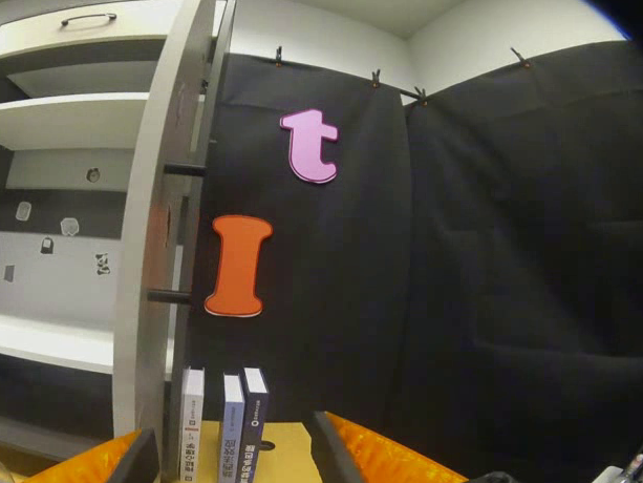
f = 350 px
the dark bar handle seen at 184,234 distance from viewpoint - 427mm.
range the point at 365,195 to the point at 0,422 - 1226mm.
